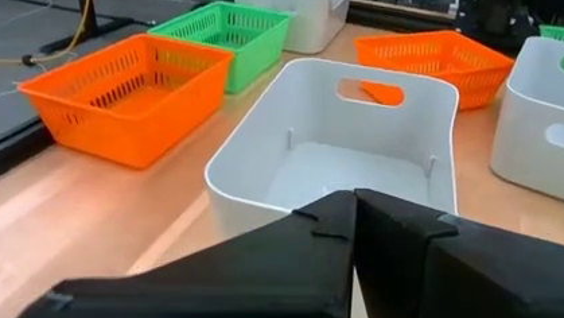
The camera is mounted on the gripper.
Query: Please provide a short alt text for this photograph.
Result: A black gripper is positioned in front of an empty white bin, with colourful baskets around it on a wooden surface.
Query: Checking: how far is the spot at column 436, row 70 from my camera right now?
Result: 55.6 cm
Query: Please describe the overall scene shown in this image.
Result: Several plastic containers in white, orange and green are arranged on a light wood-toned surface. A black gripper extends into view from the bottom, in front of an empty white bin. Dark equipment and a cable are partly visible in the background.
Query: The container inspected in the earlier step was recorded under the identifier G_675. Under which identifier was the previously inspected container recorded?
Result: The container was recorded under the identifier G_675.
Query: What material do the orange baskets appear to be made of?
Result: Apparently plastic
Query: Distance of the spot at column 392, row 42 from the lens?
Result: 51.5 cm
